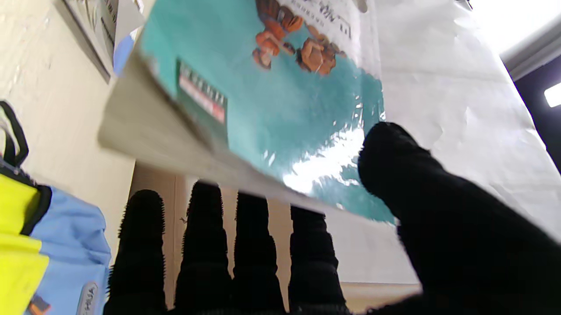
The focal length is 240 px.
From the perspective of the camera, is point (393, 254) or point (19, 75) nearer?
point (19, 75)

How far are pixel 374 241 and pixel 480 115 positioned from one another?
1.635ft

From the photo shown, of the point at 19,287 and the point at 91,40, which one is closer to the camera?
the point at 19,287

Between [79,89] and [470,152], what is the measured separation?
2.874 feet

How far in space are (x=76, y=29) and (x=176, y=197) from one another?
14.01 inches

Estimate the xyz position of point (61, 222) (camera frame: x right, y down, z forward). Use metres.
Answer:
(-0.218, 0.069, 0.247)

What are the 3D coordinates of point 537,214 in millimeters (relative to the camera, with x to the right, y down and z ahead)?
(712, 154, 622)

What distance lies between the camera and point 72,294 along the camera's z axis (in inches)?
10.06

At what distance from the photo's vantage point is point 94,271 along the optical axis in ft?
0.94

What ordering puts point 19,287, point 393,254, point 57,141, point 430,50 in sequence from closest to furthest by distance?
1. point 19,287
2. point 57,141
3. point 393,254
4. point 430,50

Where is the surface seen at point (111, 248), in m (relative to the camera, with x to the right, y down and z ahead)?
(-0.262, 0.153, 0.394)

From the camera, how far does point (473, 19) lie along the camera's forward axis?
2.634 ft

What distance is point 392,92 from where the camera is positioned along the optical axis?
68.3cm

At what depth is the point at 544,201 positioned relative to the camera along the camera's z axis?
639mm

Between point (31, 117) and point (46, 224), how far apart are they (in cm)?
11.2

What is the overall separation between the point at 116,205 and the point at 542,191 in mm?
1049

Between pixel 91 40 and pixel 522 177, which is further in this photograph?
pixel 522 177

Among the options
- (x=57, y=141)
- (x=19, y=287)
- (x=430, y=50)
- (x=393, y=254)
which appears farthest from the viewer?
(x=430, y=50)

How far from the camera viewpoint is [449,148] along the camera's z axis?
641mm

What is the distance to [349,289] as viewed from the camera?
1.716 ft

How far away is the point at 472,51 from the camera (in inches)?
29.57

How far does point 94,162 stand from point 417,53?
2.928ft

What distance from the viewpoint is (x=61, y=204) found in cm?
24.4
